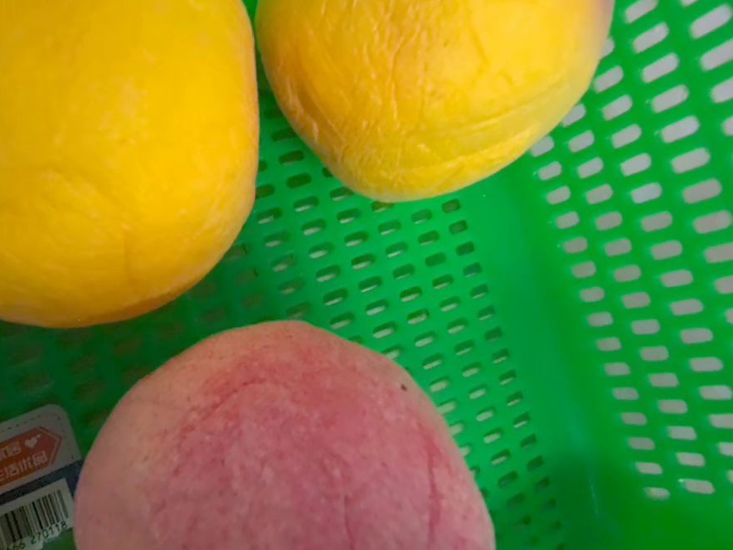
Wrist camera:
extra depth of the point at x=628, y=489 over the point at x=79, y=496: 10.3cm
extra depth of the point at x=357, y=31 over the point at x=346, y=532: 3.5cm
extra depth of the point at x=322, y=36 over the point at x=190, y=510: 4.1cm
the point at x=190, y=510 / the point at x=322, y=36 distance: 8.8cm
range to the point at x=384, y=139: 12.1cm
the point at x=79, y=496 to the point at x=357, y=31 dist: 9.4cm
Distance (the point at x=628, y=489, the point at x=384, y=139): 13.3cm
